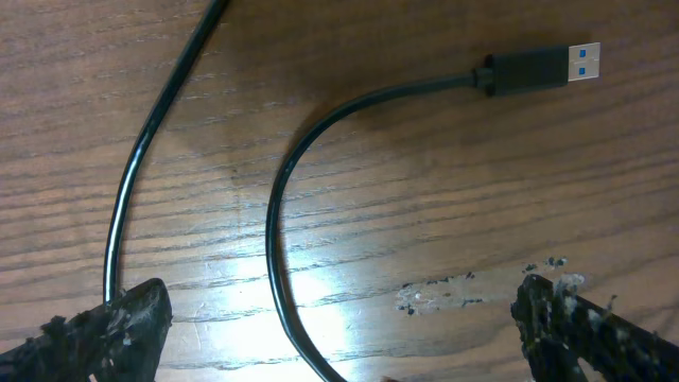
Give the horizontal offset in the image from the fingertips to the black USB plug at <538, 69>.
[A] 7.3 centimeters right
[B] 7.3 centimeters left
A
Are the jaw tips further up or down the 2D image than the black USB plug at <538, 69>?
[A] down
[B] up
A
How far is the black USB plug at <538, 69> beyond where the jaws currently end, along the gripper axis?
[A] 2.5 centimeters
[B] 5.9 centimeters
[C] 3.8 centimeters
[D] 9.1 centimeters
B
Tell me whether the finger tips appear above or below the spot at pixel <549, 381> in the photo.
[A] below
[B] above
B
